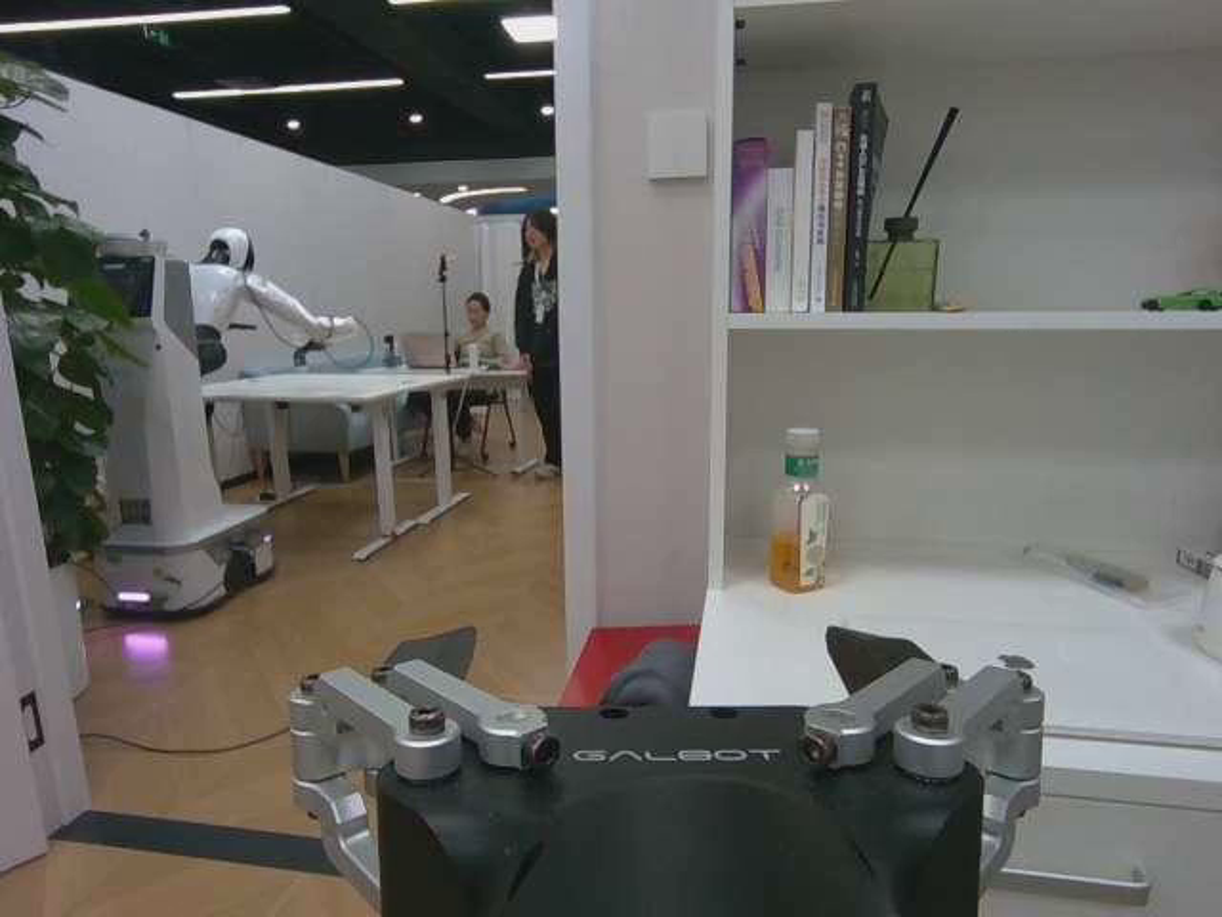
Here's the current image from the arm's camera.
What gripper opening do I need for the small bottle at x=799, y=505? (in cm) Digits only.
6.4

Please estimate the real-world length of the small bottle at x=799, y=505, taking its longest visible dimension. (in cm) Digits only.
20.1

